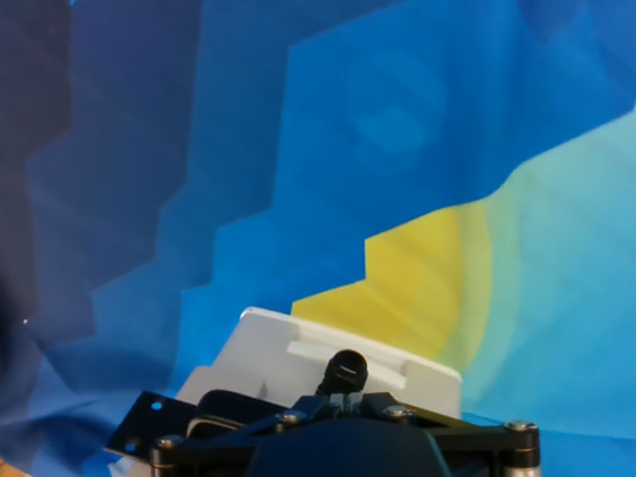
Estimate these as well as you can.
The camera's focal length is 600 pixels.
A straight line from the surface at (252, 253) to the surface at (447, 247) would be 13.8 centimetres long.
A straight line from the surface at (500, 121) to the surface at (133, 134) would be 23.8 centimetres long.
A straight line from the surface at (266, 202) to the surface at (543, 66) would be 19.3 centimetres long.
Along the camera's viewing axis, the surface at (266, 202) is 40.9 centimetres out.
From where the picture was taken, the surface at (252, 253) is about 43.2 centimetres away.
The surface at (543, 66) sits 32.7 centimetres from the camera.
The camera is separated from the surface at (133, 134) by 40.9 centimetres.
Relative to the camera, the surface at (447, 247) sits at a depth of 39.3 centimetres.
